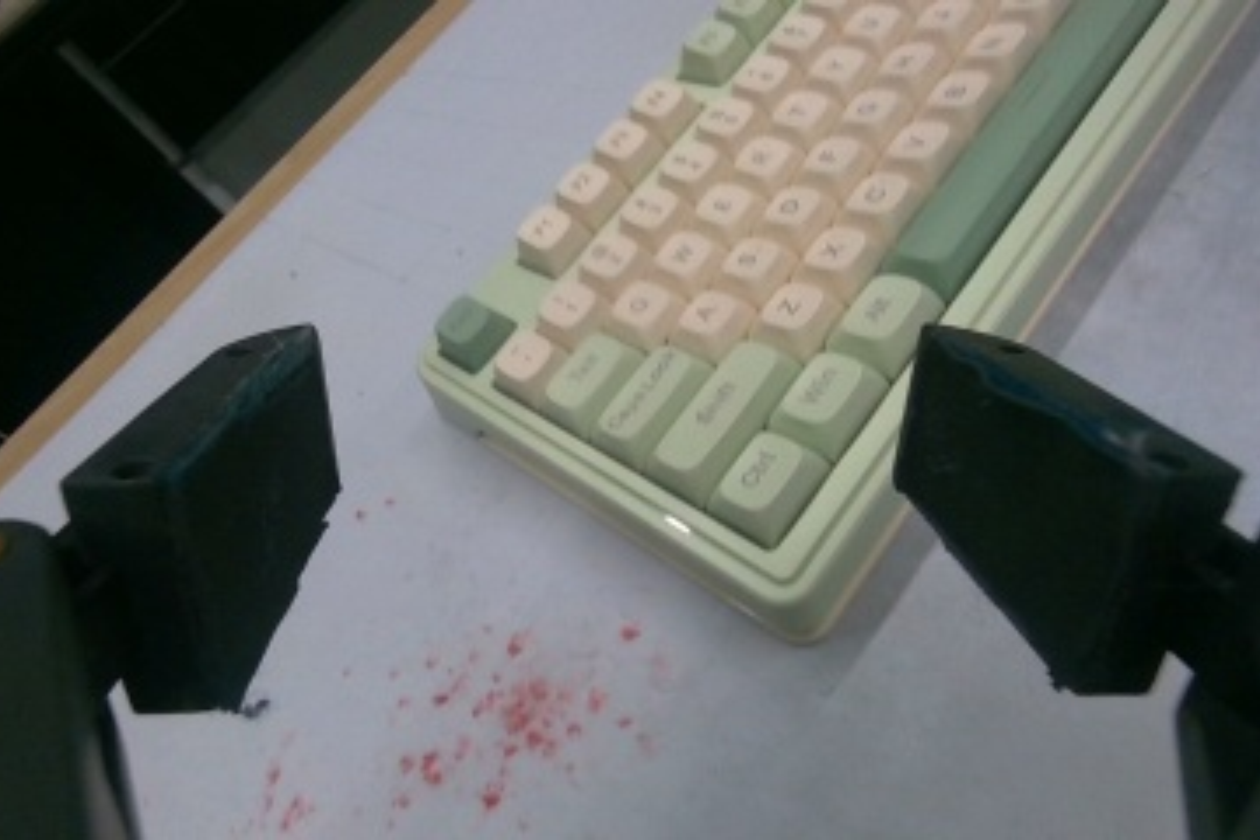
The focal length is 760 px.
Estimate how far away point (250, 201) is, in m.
0.483
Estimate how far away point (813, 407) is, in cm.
16.3
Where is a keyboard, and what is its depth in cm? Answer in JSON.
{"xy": [848, 183], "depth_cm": 19.6}
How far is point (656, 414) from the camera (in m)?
0.181
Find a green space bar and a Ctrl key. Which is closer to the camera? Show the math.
Green space bar: pixel (950, 236), depth: about 17.2 cm
Ctrl key: pixel (470, 330), depth: about 21.8 cm
Depths: 17.2 < 21.8
Answer: green space bar
